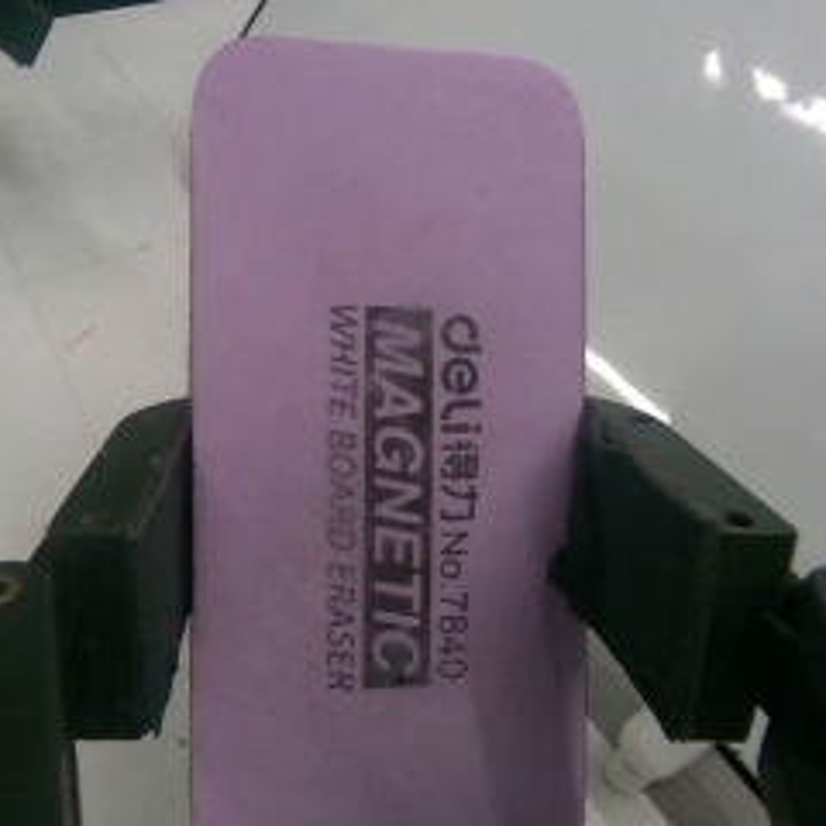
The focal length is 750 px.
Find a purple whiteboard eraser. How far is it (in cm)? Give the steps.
Location: (390, 191)
Opposite edges: (194, 431), (573, 431)
Size in the image = 573 - 194 = 379 px
Physical size ~ 4.7 cm
Depth = focal length * physical size / size in the image = 750 * 4.7 / 379 = 9.3 cm
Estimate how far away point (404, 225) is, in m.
0.088
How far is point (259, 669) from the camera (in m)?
0.088
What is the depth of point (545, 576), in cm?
9.3
